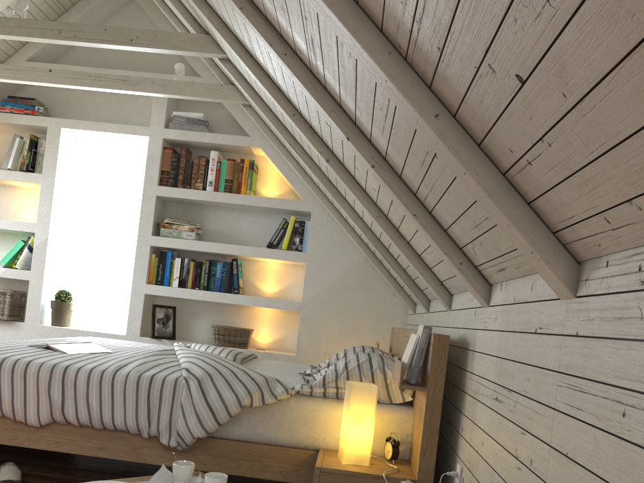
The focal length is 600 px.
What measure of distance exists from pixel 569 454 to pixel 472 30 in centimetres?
61

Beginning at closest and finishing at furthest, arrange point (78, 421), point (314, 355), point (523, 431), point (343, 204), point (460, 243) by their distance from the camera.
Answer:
point (523, 431), point (460, 243), point (78, 421), point (343, 204), point (314, 355)

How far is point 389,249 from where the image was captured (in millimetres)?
2736

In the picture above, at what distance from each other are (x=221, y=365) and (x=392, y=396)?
2.07ft

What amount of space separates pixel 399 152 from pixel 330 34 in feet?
1.03

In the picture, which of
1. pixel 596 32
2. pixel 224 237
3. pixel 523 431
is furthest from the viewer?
pixel 224 237

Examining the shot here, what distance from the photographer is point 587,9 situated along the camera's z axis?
560 millimetres

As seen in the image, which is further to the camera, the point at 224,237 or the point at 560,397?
the point at 224,237

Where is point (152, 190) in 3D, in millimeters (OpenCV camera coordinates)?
(-1118, -329, 3998)

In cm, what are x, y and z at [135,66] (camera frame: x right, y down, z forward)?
(-130, -121, 433)

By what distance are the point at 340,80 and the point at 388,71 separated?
457 mm

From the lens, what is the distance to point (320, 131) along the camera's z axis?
2162 millimetres

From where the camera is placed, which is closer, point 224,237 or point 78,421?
point 78,421

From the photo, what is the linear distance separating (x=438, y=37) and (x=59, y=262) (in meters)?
3.88

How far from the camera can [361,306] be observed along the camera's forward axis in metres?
3.83

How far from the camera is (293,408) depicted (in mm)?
1990

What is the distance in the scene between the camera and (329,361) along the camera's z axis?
2.78 m

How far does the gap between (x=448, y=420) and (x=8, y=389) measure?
1493mm

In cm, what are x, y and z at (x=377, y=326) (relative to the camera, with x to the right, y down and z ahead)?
(36, 55, 380)

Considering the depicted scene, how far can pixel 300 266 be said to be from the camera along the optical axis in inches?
161

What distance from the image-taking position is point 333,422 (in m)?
1.98

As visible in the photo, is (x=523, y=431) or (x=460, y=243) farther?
(x=460, y=243)

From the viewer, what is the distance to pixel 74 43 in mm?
2954
